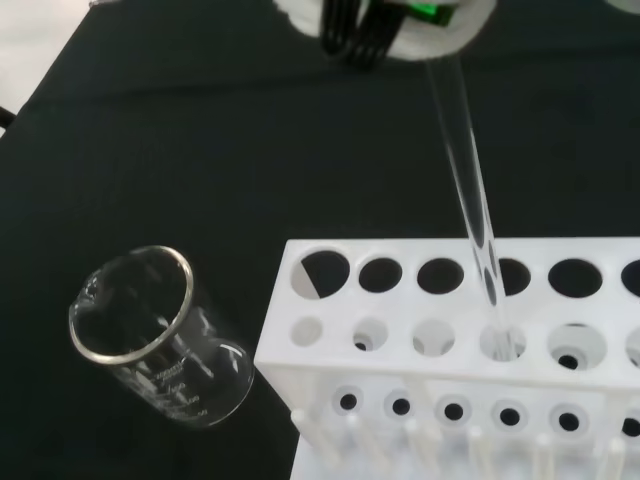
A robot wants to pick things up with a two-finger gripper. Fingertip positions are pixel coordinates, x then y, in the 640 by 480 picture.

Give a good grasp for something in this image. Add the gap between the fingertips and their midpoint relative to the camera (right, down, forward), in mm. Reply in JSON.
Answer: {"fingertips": [[87, 387], [218, 271]], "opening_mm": 90, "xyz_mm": [-91, 47, 333]}

